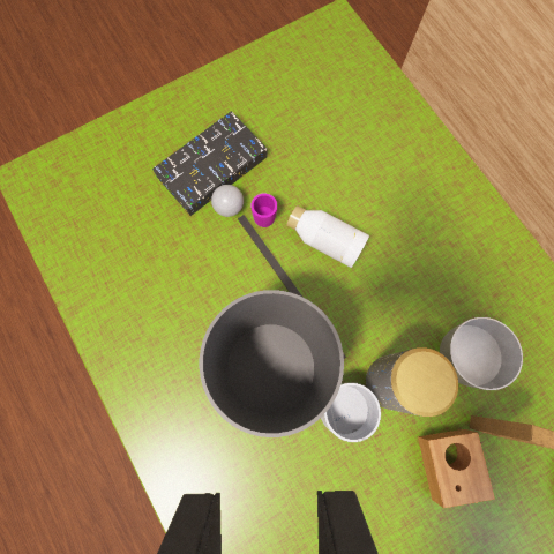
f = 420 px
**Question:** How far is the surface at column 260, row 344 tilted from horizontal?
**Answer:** 0°.

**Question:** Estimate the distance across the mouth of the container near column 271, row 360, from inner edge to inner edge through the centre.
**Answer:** 121 millimetres.

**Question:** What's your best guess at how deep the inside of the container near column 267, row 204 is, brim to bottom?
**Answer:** 33 millimetres.

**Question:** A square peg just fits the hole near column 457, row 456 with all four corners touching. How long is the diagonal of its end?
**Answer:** 29 millimetres.

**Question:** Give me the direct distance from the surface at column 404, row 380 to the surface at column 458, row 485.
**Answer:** 166 millimetres.

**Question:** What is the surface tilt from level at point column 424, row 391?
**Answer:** 0°.

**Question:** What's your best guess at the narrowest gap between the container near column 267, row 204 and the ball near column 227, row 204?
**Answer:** 14 millimetres.

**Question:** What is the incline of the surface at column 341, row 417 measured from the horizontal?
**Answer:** 0°.

